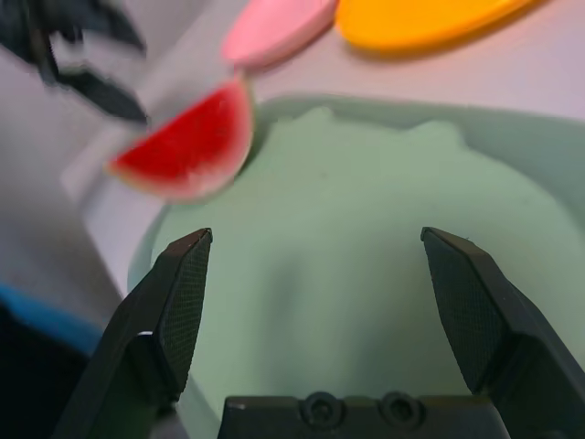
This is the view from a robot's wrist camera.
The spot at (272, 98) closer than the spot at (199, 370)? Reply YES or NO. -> NO
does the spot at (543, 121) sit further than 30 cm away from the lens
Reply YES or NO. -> NO
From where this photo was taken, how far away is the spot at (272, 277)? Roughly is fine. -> approximately 21 cm
